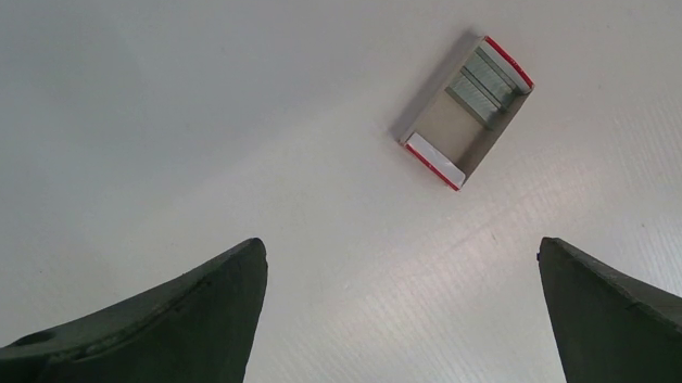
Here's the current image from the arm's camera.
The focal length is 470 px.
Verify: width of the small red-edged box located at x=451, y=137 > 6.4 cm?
no
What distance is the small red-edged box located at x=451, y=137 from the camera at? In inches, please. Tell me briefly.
Along the camera's viewing axis, the small red-edged box located at x=451, y=137 is 9.4 in out.
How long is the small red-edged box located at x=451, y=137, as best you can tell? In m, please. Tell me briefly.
The overall length of the small red-edged box located at x=451, y=137 works out to 0.069 m.
